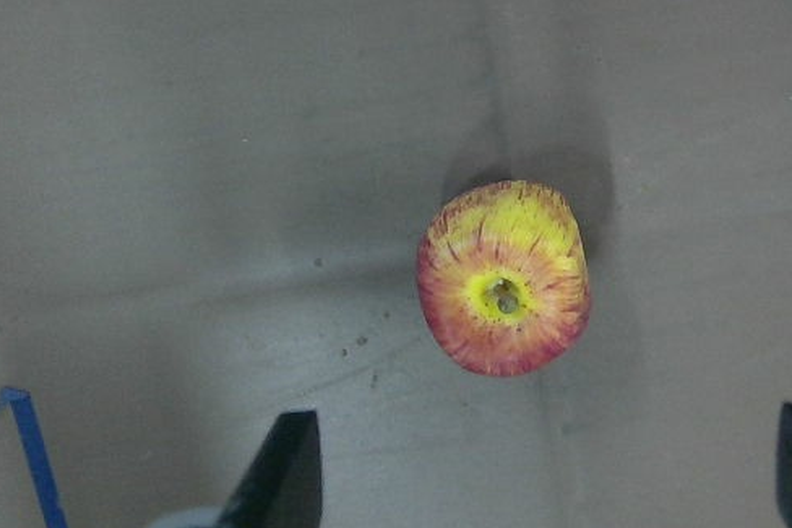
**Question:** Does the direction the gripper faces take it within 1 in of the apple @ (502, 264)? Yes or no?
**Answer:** yes

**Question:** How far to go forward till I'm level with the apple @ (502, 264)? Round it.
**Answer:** around 0.10 m

